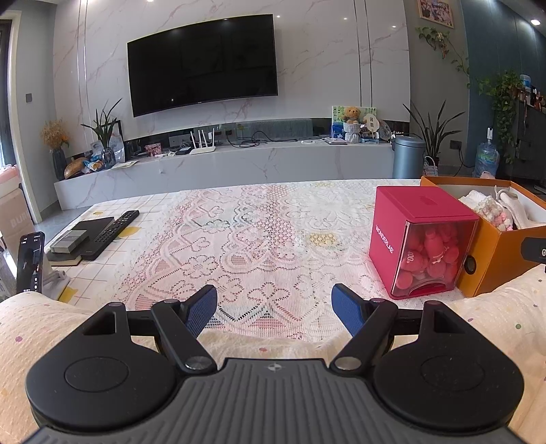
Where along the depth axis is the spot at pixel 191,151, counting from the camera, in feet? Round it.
6 feet
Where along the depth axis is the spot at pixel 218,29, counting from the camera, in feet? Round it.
5 feet
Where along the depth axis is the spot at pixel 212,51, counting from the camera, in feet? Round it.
5 feet
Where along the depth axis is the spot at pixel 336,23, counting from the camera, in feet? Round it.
5 feet
